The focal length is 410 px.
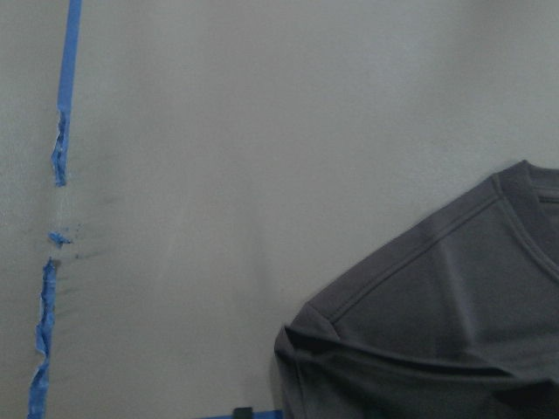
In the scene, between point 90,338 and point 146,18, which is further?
point 146,18

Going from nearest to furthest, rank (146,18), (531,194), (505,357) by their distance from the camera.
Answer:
(505,357) < (531,194) < (146,18)

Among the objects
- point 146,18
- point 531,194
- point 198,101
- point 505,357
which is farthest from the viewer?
point 146,18

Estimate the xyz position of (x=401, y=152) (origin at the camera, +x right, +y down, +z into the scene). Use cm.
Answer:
(7.6, -3.7, 25.4)

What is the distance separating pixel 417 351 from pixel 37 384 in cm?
20.5

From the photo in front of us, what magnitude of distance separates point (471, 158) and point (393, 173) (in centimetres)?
4.9

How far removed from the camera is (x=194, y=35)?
0.291 metres

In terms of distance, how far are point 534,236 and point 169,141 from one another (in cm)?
22.8

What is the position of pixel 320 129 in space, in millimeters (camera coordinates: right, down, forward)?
(26, -53, 262)

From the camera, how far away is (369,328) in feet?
0.717

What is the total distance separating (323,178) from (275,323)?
3.59 inches

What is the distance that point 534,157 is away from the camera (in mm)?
250

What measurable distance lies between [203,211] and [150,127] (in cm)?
7.1

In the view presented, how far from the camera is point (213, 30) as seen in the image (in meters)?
0.292

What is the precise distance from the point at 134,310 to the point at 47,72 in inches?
7.19

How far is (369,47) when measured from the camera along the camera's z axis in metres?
0.282

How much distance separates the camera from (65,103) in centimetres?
27.5

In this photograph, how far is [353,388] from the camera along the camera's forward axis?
0.208 metres

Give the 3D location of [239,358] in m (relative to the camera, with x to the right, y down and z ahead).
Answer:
(-0.021, 0.078, 0.217)

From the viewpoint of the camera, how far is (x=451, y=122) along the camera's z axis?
0.854 ft

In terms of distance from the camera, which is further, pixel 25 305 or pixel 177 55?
pixel 177 55

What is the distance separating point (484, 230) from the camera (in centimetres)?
23.5

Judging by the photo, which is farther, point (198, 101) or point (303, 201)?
point (198, 101)
